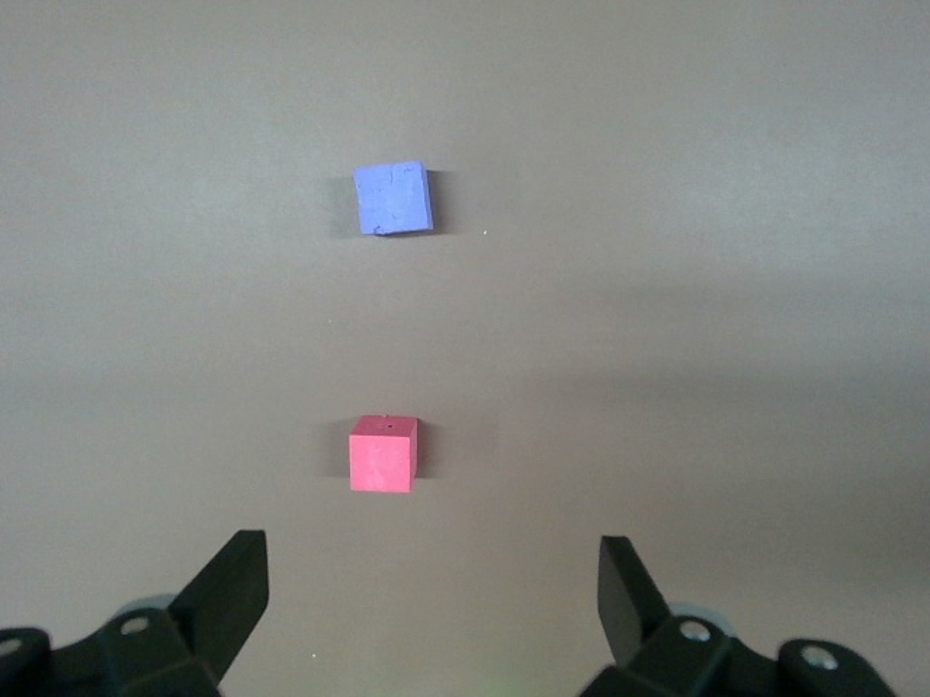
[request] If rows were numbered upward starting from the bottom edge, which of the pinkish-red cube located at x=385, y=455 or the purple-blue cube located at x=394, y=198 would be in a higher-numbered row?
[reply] the purple-blue cube
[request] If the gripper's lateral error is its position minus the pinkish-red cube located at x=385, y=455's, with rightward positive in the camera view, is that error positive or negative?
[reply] positive
